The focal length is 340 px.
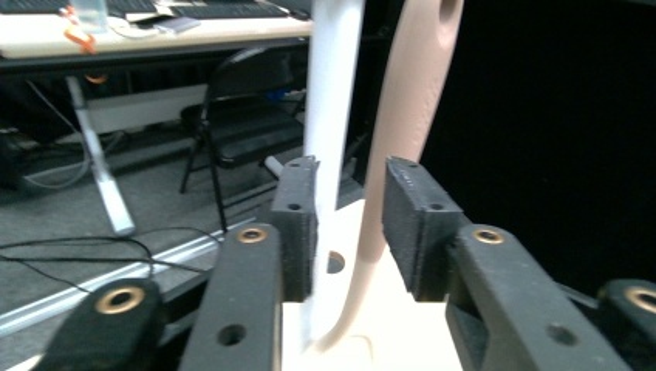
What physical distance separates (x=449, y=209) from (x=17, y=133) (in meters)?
2.25

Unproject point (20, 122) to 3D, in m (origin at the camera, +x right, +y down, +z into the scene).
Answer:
(-1.446, -0.295, 1.575)

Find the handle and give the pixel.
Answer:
(406, 116)

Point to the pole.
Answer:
(333,99)

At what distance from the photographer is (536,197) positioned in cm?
116.9

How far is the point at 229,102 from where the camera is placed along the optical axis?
1395mm

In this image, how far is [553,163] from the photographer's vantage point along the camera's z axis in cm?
109.1

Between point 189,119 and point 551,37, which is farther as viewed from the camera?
point 189,119

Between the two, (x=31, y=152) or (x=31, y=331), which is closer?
(x=31, y=331)

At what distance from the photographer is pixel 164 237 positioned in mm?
1341

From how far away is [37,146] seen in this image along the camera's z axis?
1.70 meters

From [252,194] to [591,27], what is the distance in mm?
1376

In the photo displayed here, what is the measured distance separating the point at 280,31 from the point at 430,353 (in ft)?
3.87

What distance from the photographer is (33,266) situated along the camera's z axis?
3.816ft

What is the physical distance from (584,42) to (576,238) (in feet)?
2.05

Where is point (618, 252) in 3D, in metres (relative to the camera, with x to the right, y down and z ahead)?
(0.914, 0.212, 1.039)

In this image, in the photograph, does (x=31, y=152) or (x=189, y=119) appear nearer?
(x=189, y=119)

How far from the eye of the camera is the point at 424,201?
83 mm

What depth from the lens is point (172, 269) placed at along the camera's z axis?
4.026 feet
